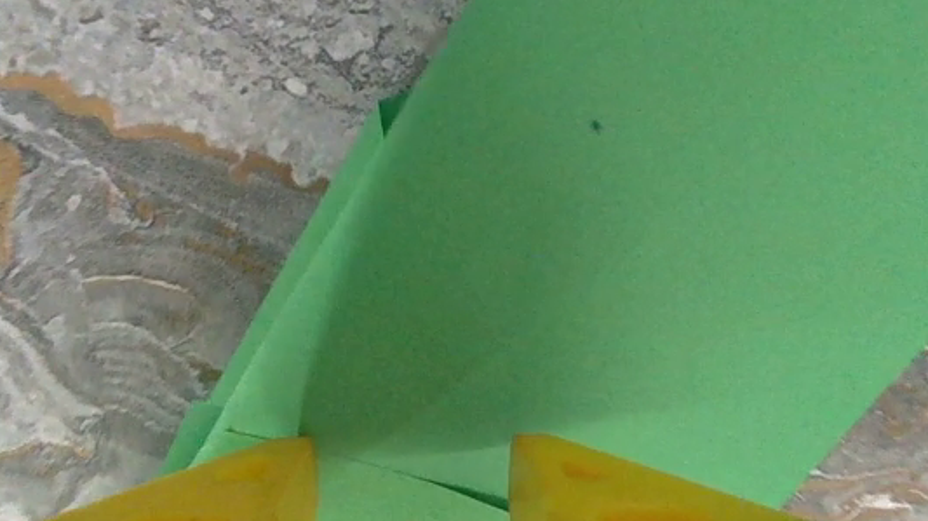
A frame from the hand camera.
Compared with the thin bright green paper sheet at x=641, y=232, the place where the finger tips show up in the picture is lower.
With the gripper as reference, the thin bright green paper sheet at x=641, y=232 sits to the right.
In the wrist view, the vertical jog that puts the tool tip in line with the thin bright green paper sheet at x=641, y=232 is 3.1 cm up.
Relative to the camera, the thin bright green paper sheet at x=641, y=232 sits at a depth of 9.1 cm.
